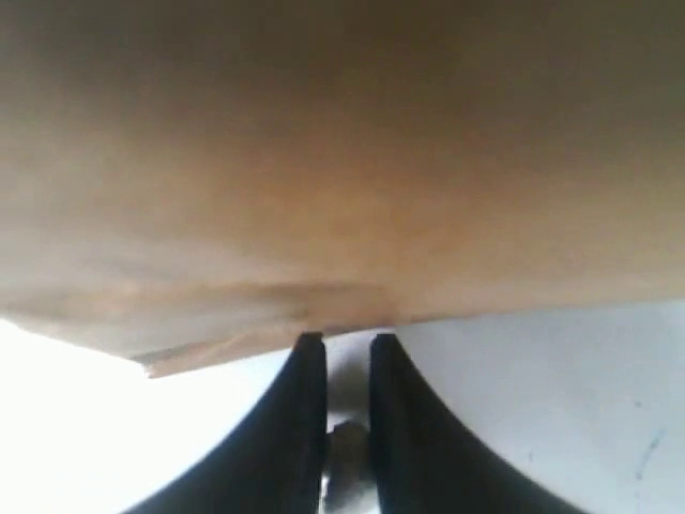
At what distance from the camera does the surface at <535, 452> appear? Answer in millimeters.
122 millimeters
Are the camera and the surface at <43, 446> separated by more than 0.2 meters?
nope
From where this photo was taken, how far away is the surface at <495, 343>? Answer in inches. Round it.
5 inches
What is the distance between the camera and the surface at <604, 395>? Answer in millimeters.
126 millimeters
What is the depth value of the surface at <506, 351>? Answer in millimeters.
129 millimeters
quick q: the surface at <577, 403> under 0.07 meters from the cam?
nope
